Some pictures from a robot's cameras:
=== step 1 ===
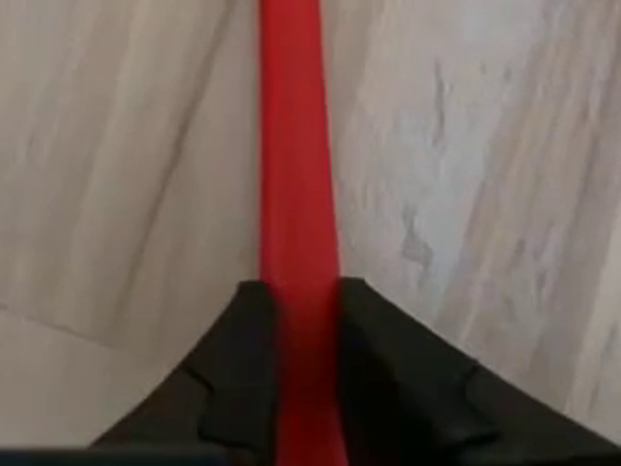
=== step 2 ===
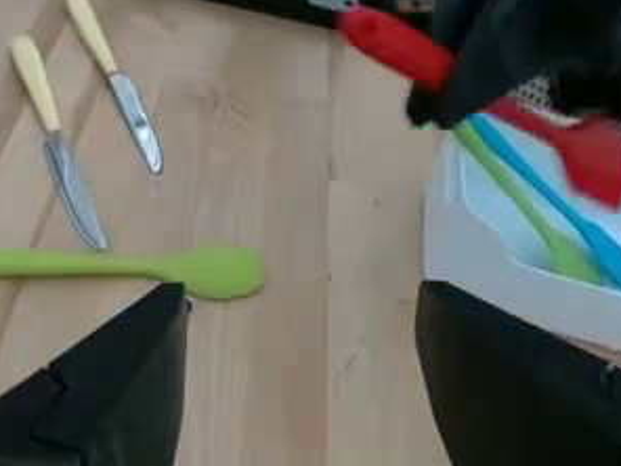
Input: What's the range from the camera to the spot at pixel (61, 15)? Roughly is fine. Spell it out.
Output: fifty-seven centimetres
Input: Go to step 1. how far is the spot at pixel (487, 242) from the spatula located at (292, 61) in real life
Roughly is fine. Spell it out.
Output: four centimetres
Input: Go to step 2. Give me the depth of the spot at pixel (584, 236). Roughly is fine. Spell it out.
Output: fifty centimetres
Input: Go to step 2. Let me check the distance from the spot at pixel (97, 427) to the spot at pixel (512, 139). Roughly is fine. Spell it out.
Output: forty-six centimetres
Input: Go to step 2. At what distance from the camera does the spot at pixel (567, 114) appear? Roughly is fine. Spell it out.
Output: thirty-five centimetres
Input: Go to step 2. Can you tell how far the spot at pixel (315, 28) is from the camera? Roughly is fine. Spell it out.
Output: sixty-six centimetres
